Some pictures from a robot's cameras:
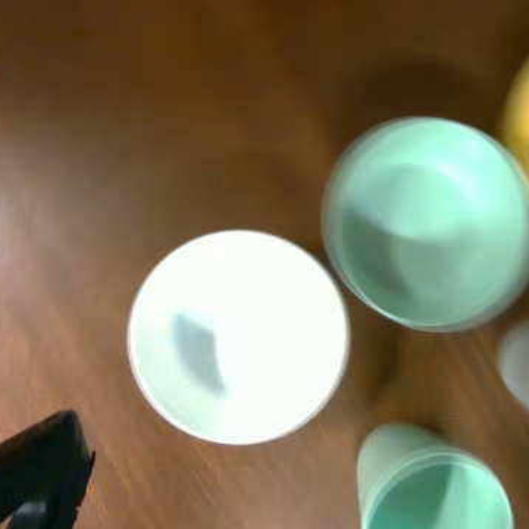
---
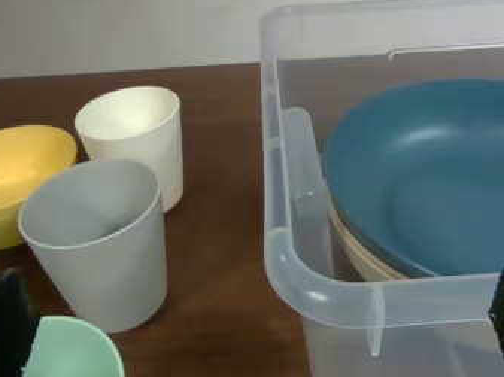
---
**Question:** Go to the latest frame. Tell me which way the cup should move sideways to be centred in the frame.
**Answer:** right

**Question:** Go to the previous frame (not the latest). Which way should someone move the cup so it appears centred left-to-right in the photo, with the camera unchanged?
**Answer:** left

